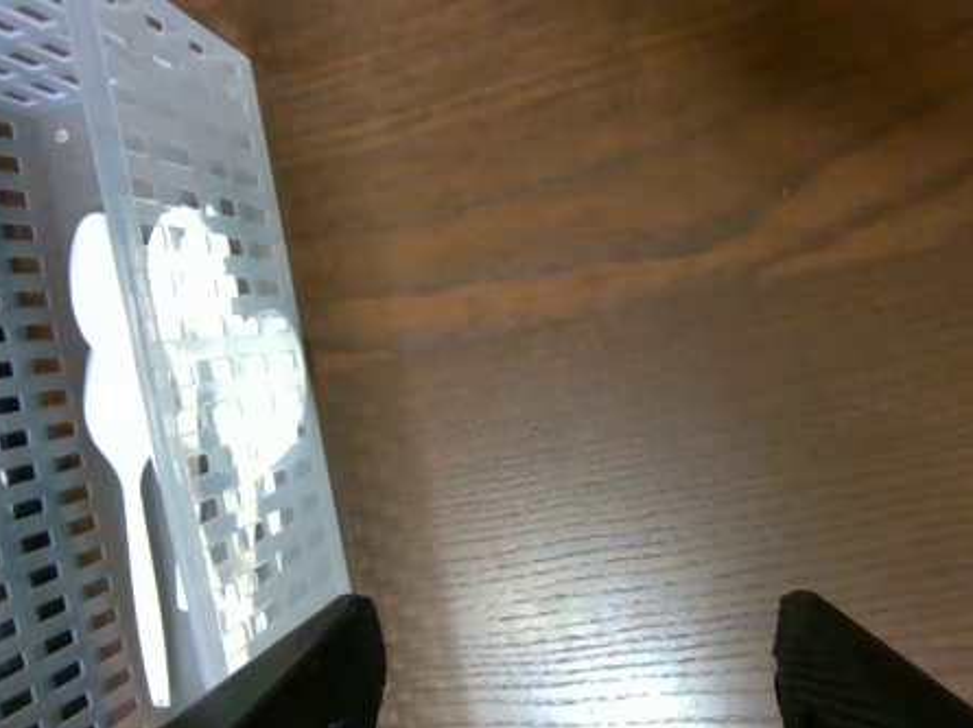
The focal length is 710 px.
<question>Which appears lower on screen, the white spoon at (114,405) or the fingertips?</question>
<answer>The fingertips</answer>
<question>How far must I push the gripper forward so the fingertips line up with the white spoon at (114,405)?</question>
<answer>19.0 cm</answer>
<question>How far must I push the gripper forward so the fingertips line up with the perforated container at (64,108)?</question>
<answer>23.3 cm</answer>
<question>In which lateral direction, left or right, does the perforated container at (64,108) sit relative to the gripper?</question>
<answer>Left</answer>
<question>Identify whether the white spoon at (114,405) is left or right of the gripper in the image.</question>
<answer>Left</answer>
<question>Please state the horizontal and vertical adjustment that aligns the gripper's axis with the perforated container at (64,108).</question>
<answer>20.5 cm left, 5.7 cm up</answer>
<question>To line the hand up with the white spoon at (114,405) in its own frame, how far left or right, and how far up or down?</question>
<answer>18.9 cm left, 5.6 cm down</answer>
